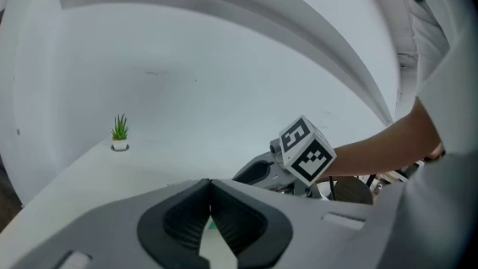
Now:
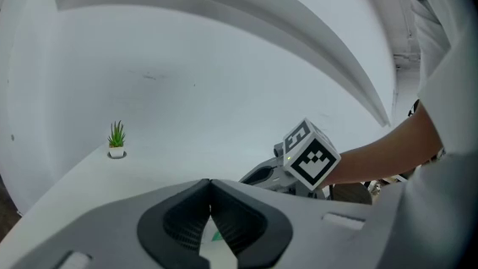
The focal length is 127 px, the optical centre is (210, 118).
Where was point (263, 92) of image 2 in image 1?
[265, 89]
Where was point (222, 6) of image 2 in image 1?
[224, 3]
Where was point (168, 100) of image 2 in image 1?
[170, 95]
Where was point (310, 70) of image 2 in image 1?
[312, 68]
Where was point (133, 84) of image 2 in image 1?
[136, 79]
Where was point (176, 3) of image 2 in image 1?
[179, 1]
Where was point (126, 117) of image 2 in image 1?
[129, 110]
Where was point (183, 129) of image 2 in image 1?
[185, 124]
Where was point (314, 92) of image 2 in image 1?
[316, 90]
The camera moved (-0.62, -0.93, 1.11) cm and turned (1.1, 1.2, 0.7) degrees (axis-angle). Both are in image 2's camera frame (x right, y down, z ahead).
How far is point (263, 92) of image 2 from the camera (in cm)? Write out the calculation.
Match in image 1: (265, 89)
Lens distortion: small
Corrected for the turn = (265, 89) rotated by (-1.1, -1.2, -0.7) degrees = (261, 91)
Parallax in x = 261 - 263 = -2 px, too small to triangulate
Estimated depth ~ 56.9 cm
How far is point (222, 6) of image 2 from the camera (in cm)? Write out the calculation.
Match in image 1: (224, 3)
Lens distortion: too large to triangulate
Estimated depth ~ 45.0 cm
